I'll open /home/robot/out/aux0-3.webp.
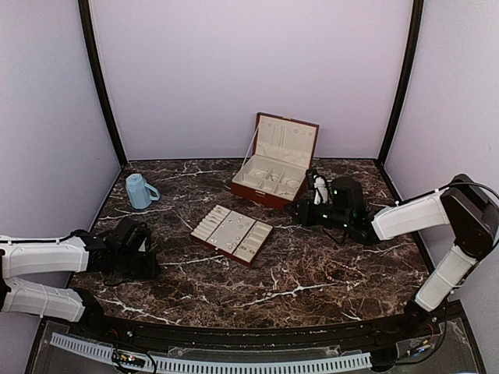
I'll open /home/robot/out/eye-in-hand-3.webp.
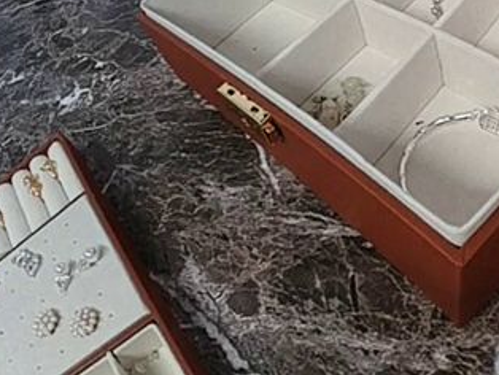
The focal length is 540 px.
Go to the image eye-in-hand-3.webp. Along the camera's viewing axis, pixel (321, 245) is 9.5 inches out.
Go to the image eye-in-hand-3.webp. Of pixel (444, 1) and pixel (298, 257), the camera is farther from pixel (444, 1).
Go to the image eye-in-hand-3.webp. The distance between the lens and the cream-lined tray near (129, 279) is 9.5 inches.
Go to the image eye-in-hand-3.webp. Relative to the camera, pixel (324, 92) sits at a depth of 10.9 inches.
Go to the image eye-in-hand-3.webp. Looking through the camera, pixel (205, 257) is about 10.3 inches away.
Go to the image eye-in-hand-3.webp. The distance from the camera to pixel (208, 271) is 10.0 inches.
